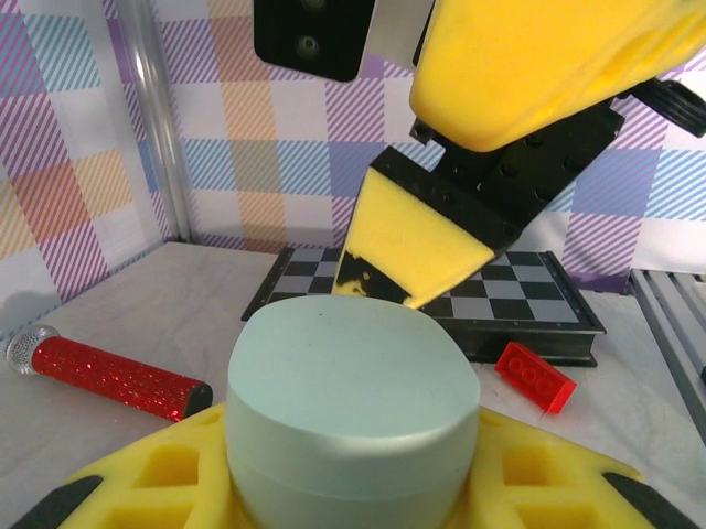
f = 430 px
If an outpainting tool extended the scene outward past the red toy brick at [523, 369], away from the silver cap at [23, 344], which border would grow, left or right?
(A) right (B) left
(A) right
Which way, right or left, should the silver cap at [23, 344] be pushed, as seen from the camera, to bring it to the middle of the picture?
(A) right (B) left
(A) right
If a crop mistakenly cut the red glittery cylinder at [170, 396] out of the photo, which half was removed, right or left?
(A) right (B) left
(B) left
